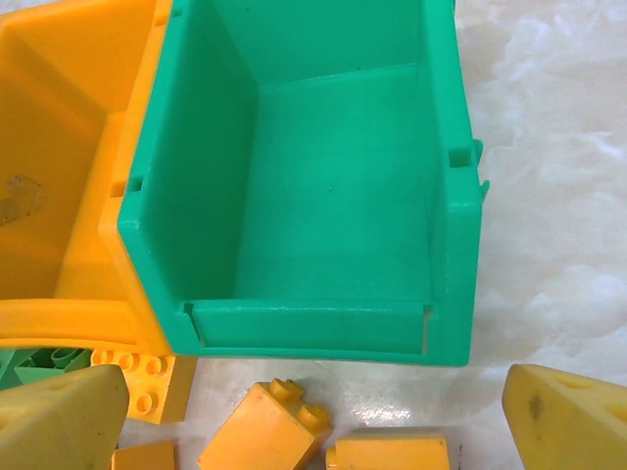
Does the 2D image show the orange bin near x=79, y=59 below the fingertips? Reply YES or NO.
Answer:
NO.
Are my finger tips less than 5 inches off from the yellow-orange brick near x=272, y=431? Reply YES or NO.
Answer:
YES
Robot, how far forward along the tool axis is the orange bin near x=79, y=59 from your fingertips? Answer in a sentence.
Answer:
Measured along the approach axis, the fingertips are short of the orange bin near x=79, y=59 by 0.184 metres.
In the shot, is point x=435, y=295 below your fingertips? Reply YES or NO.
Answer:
NO.
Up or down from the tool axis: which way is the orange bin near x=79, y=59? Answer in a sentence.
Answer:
To aim directly at the orange bin near x=79, y=59, the end effector must shift, in its own frame, up.
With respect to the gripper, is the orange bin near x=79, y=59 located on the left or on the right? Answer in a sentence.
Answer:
In this image, the orange bin near x=79, y=59 sits on the gripper's left.
